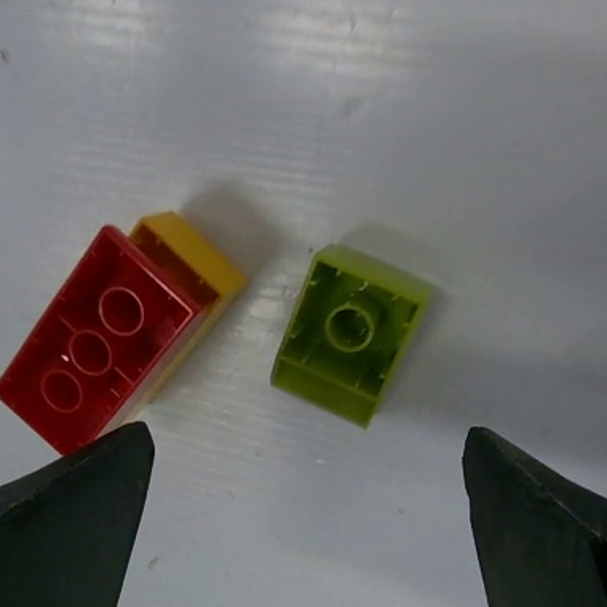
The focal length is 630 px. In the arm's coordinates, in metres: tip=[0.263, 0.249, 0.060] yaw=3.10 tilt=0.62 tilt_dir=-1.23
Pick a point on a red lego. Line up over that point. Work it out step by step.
Red lego: at (128, 302)
Going straight down, the gripper lands at: (334, 402)
Error right in the image ≈ -0.048 m
Error up in the image ≈ 0.030 m
Image right, in the arm's axes = (cos(yaw), sin(yaw)) = (cos(3.10), sin(3.10)) = (-0.999, 0.042)
Image up, in the arm's axes = (-sin(yaw), cos(yaw)) = (-0.042, -0.999)
Move = error right × image right + error up × image up = -0.048 × (-0.999, 0.042) + 0.030 × (-0.042, -0.999) = (0.047, -0.032) m
Target = tip + move = (0.263, 0.249) + (0.047, -0.032) = (0.310, 0.217) m
Distance to move = √(0.047² + (-0.032)²) = 0.057 m
Lined up before moving (within 0.02 m)? 0.057 ≥ 0.02, so no
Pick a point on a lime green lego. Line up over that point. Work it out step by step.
Lime green lego: at (358, 310)
Going straight down, the gripper lands at: (334, 402)
Error right in the image ≈ 0.007 m
Error up in the image ≈ 0.027 m
Image right, in the arm's axes = (cos(yaw), sin(yaw)) = (cos(3.10), sin(3.10)) = (-0.999, 0.042)
Image up, in the arm's axes = (-sin(yaw), cos(yaw)) = (-0.042, -0.999)
Move = error right × image right + error up × image up = 0.007 × (-0.999, 0.042) + 0.027 × (-0.042, -0.999) = (-0.008, -0.027) m
Target = tip + move = (0.263, 0.249) + (-0.008, -0.027) = (0.255, 0.222) m
Distance to move = √((-0.008)² + (-0.027)²) = 0.028 m
Lined up before moving (within 0.02 m)? 0.028 ≥ 0.02, so no
